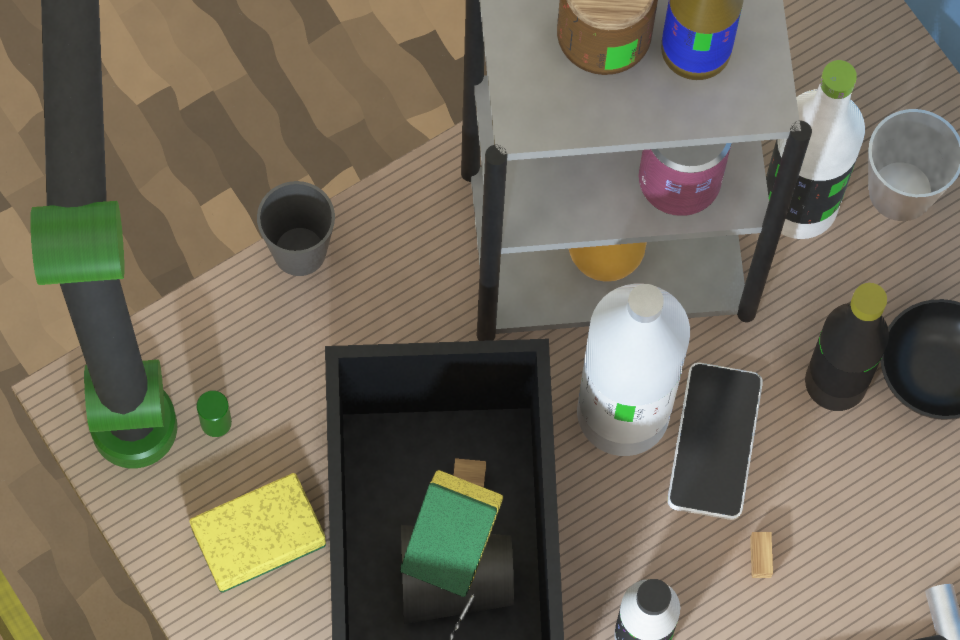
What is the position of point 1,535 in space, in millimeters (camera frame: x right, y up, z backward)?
(-578, -260, -3650)

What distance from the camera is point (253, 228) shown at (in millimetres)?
3787

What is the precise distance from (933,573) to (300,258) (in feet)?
2.161

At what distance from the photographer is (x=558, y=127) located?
2467mm

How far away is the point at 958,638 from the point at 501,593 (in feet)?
1.384

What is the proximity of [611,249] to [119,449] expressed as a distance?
0.494 meters

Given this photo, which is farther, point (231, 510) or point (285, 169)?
point (285, 169)

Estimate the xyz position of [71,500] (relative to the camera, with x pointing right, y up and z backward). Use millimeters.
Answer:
(-496, -219, -3666)

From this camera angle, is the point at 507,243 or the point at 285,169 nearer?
the point at 507,243

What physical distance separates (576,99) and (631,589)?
0.473 m

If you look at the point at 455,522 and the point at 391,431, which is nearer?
the point at 455,522

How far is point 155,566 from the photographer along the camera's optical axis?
2.799 m

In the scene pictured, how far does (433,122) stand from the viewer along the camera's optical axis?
383.9cm

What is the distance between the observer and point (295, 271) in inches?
113.33

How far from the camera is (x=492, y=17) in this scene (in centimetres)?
249.9

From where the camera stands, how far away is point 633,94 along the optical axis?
8.130 ft

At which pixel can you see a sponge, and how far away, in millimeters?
(451, 533), 2656 millimeters

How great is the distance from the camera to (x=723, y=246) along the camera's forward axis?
2.899 meters
